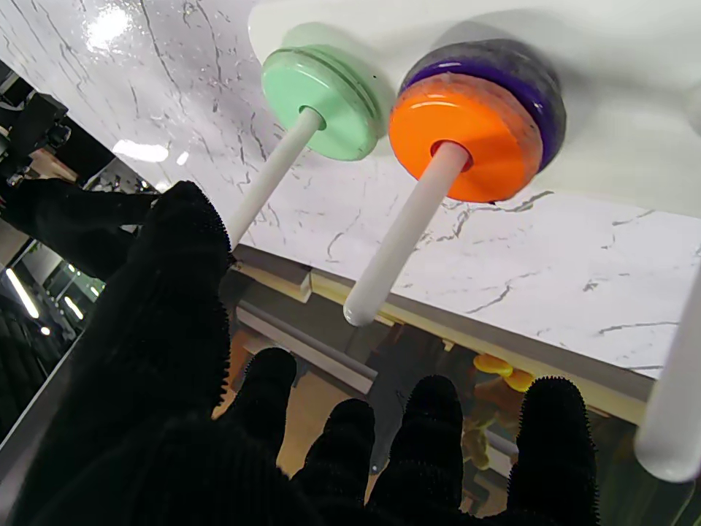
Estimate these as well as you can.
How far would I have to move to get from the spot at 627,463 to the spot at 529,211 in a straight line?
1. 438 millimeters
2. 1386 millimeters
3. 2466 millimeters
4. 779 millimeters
1. 438 millimeters
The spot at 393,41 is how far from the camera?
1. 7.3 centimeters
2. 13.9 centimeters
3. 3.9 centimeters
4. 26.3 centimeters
2. 13.9 centimeters
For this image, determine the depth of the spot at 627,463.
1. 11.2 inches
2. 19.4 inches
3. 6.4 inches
2. 19.4 inches
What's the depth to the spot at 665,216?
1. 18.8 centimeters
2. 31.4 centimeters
1. 18.8 centimeters
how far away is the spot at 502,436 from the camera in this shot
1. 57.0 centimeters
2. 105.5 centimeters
1. 57.0 centimeters
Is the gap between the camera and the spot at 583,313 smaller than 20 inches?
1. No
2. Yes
2. Yes
